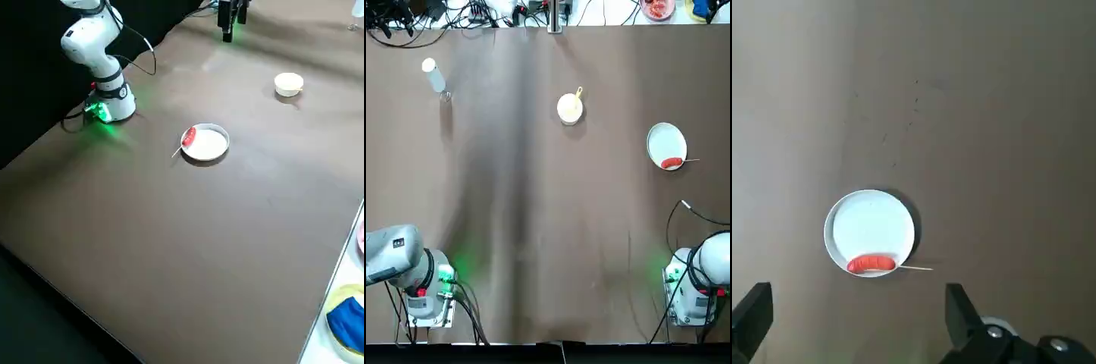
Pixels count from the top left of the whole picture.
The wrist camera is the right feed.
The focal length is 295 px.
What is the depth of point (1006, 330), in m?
0.096
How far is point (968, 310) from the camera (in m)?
0.111
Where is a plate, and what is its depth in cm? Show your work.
Position in the image: (867, 224)
Opposite edges: (824, 240), (914, 227)
Size in pixels = sqrt((914 - 824)**2 + (240 - 227)**2) = 91 px
Physical size ~ 18.7 cm
Depth = focal length * physical size / size in pixels = 295 * 18.7 / 91 = 60.6 cm
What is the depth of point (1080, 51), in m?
0.574
